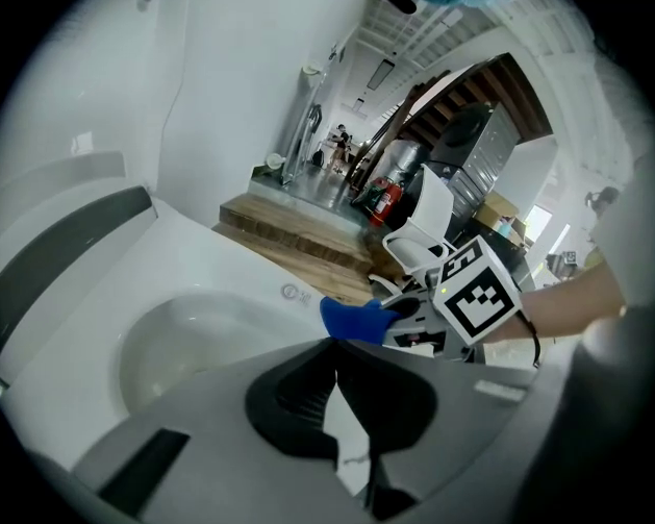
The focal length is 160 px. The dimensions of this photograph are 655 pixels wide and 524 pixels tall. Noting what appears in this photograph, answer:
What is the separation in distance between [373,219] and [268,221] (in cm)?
103.5

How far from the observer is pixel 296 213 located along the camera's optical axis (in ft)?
3.730

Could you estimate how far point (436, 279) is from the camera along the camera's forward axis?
167 millimetres

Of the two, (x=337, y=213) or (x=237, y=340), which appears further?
(x=337, y=213)

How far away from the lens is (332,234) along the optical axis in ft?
3.682

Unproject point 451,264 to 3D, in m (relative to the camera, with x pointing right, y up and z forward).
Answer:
(0.141, -0.002, 0.152)

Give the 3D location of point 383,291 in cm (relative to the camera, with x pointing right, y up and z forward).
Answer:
(42.8, -22.3, 115.0)

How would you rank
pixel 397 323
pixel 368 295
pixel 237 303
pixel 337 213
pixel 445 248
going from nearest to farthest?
pixel 397 323
pixel 237 303
pixel 445 248
pixel 368 295
pixel 337 213

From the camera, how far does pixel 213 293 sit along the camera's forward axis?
200 mm

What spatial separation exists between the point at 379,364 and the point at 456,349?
5.24 inches

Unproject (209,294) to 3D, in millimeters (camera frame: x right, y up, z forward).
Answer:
(-173, -47, 198)

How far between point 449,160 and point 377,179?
783mm

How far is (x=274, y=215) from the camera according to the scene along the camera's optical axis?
0.979 m

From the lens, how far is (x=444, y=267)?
0.164 metres

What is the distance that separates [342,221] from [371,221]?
44.4 cm

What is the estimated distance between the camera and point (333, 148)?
3.942 metres

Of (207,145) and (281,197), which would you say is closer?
(207,145)

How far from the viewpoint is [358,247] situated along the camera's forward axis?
3.794 ft

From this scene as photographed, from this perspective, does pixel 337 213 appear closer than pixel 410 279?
No

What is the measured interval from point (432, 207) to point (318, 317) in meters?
0.989

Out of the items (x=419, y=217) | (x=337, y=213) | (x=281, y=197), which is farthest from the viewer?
(x=337, y=213)

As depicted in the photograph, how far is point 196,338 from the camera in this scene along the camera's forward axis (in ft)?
0.885

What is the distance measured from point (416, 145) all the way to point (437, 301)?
7.674ft
